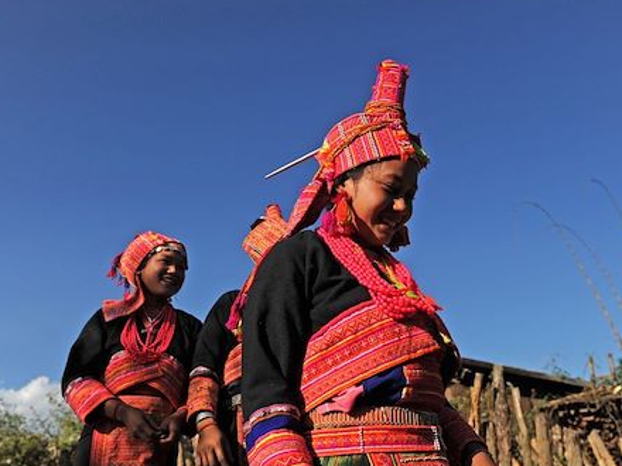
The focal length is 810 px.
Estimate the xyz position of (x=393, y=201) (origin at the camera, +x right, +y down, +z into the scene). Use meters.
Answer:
(0.23, -0.09, 2.26)

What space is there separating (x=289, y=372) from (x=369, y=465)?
30 cm

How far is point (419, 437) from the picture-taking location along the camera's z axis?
2.05m

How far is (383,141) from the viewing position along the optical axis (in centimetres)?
227

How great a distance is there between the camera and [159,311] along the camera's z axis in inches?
171

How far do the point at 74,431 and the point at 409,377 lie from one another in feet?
72.6

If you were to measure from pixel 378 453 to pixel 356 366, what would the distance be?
221 millimetres

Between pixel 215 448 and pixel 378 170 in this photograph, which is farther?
pixel 215 448

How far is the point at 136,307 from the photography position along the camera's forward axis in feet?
14.0

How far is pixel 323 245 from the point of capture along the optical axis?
2.25 metres

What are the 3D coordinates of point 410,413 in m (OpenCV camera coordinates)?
(0.26, 0.46, 2.06)

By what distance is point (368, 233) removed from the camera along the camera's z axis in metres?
2.30

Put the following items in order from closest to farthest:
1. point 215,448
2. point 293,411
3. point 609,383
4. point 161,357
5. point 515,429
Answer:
point 293,411
point 215,448
point 161,357
point 515,429
point 609,383

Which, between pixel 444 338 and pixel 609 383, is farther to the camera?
pixel 609 383

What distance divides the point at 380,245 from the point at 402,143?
30 centimetres

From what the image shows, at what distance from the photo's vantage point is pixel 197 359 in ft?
11.7

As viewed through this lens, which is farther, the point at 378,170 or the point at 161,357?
the point at 161,357

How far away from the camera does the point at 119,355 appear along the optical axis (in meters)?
4.12

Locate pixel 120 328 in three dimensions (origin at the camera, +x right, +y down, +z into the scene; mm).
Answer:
(-982, 494, 4211)

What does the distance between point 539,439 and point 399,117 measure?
477 centimetres

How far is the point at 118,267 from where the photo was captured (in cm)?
448

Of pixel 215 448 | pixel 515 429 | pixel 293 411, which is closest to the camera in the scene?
pixel 293 411

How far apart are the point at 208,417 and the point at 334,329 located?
1.37m
